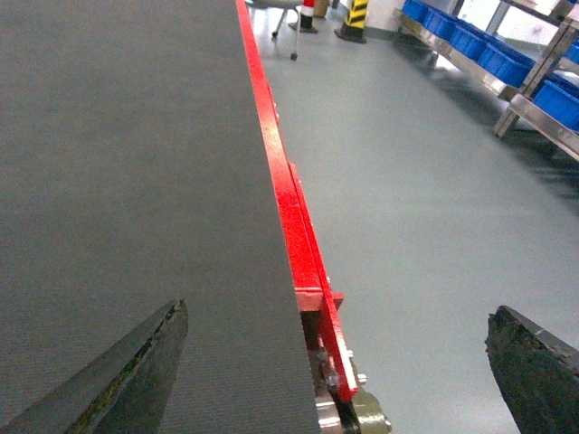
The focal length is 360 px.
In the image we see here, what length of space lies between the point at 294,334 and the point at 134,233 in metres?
0.196

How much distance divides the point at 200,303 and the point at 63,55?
580 mm

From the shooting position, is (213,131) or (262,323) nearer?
(262,323)

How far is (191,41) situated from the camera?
31.85 inches

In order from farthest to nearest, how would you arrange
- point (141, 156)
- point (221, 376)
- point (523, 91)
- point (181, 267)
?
point (523, 91), point (141, 156), point (181, 267), point (221, 376)

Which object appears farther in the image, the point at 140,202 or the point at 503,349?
the point at 140,202

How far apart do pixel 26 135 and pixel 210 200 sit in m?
0.255

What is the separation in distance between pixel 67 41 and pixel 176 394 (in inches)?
28.17

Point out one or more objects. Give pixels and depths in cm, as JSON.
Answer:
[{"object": "red strip", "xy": [280, 200], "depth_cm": 47.0}]

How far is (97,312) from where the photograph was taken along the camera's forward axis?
0.307 m

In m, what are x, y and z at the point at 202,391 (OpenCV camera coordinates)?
(-0.072, 0.130, 0.282)

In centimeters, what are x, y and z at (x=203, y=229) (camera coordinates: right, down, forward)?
(-10.2, 0.5, 40.3)

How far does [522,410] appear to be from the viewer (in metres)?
0.085

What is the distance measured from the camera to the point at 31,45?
0.640 m

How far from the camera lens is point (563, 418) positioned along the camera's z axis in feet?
0.234

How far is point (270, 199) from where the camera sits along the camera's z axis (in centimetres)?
46.4

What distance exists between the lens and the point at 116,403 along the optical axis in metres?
0.068

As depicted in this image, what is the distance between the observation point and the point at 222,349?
0.308m
